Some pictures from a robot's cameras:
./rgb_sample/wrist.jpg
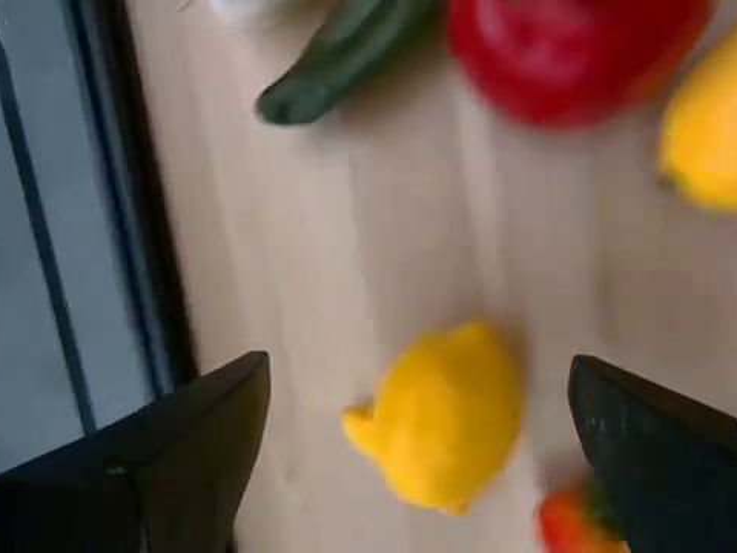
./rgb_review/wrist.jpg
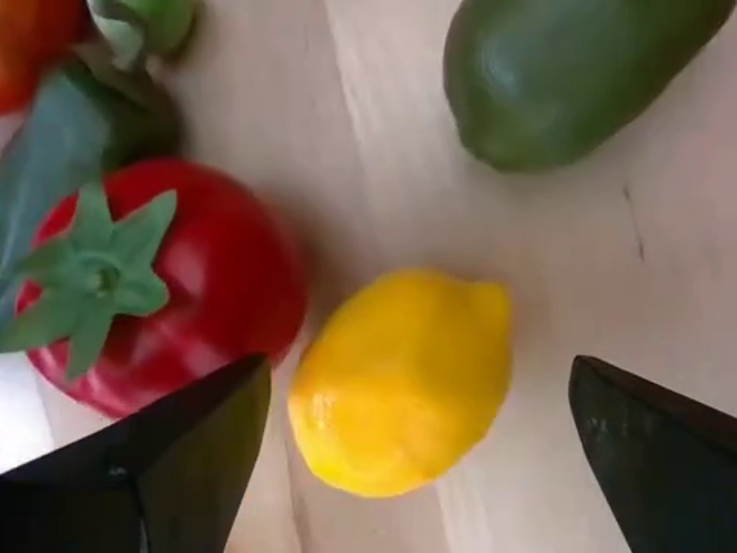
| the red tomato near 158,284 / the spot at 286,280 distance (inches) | 1.2 |
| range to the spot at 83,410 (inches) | 7.5 |
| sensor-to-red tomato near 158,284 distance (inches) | 4.4 |
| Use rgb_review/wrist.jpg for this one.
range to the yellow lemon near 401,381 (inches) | 4.4 |
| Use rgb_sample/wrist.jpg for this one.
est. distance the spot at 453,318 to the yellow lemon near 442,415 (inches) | 2.0 |
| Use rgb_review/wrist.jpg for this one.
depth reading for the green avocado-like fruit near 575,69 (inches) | 4.0 |
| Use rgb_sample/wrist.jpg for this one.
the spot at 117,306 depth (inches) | 10.8 |
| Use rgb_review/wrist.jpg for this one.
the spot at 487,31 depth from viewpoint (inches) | 4.3 |
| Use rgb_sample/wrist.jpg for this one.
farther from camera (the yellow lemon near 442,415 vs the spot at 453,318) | spot at 453,318 |
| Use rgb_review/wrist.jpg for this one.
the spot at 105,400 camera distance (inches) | 4.6 |
